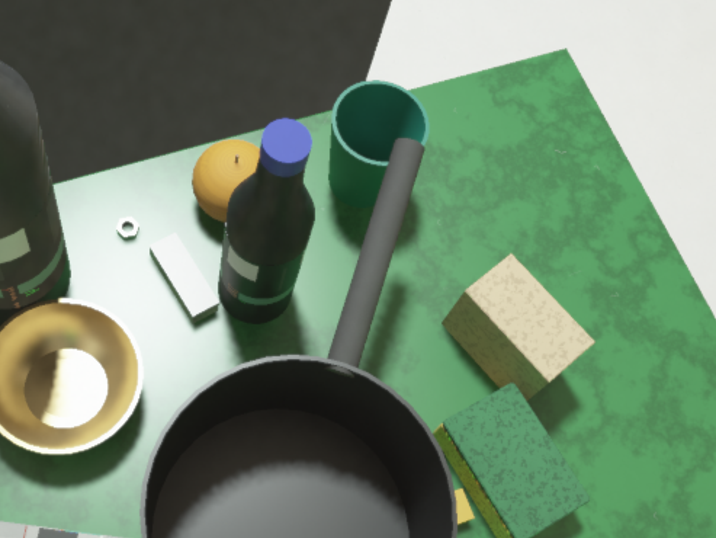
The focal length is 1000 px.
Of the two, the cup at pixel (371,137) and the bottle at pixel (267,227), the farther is the cup.
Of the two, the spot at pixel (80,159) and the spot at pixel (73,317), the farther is the spot at pixel (80,159).
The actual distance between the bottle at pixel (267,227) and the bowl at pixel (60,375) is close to 21.8 centimetres.
